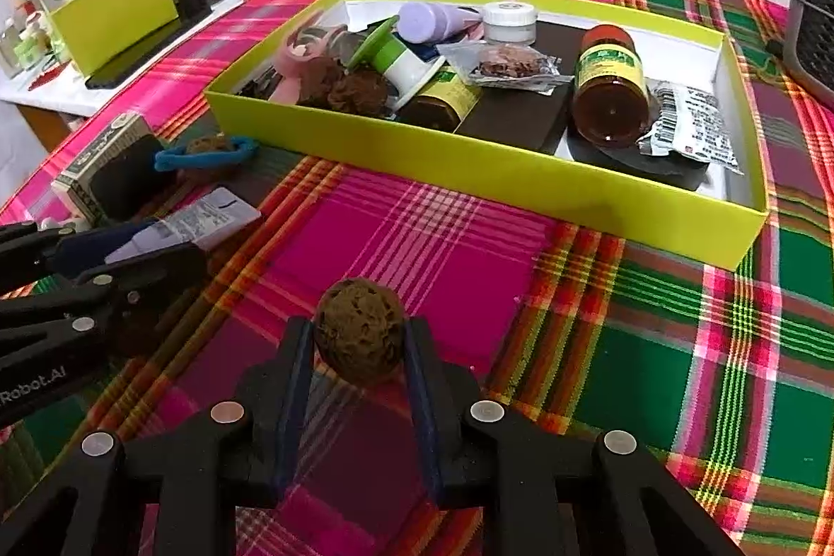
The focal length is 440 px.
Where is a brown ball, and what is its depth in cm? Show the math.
Position in the image: (359, 331)
Endpoints: (354, 386), (362, 277)
Span in the image = sqrt((362 - 354)^2 + (386 - 277)^2) = 109 px
True span: about 3.1 cm
Depth = focal length * true span / span in the image = 440 * 3.1 / 109 = 12.5 cm
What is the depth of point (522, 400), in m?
0.121
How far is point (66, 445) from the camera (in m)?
0.139
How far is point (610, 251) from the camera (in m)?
0.148
